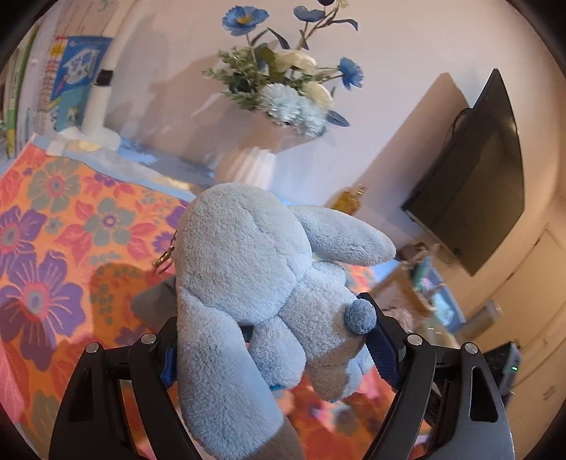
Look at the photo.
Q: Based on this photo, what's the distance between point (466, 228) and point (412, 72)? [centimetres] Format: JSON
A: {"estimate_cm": 54}
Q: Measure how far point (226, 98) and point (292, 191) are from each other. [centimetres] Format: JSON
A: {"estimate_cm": 26}
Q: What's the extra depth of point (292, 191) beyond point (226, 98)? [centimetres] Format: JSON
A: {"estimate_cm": 17}
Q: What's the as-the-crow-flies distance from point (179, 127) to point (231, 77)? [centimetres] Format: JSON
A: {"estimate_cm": 18}
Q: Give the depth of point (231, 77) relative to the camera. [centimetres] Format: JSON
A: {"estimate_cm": 24}
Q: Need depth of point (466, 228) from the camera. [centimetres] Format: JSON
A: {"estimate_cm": 55}
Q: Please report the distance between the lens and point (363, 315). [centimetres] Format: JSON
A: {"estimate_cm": 9}
